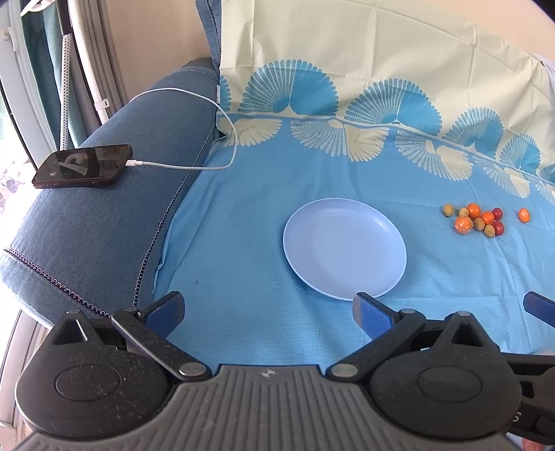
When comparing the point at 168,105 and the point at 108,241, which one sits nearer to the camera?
the point at 108,241

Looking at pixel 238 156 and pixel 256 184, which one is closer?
pixel 256 184

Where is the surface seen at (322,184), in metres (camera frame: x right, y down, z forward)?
(0.099, -0.091, 0.482)

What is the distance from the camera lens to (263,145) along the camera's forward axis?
1.900 ft

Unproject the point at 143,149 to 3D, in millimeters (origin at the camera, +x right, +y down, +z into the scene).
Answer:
(-190, -124, 340)

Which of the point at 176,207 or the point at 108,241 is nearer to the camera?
the point at 108,241

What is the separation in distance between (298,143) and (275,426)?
1.952 ft

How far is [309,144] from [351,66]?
0.24 m

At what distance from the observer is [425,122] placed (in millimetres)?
543

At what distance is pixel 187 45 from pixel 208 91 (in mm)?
349

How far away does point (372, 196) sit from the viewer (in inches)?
18.64

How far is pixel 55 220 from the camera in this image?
0.728 ft

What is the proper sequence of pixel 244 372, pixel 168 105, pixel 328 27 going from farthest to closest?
pixel 328 27 → pixel 168 105 → pixel 244 372

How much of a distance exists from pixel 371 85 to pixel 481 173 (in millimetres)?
395

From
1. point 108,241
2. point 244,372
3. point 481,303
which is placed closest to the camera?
point 244,372

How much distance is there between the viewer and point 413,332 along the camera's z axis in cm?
7.6

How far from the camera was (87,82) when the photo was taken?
53.9 centimetres

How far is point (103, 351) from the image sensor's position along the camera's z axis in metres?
0.06

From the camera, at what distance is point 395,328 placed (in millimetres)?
80

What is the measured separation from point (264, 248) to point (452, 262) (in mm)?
328

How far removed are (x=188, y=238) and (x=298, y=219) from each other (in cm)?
17.9

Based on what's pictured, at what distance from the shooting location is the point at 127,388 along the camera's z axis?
0.05 m

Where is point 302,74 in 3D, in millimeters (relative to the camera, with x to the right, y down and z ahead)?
(80, -392, 555)
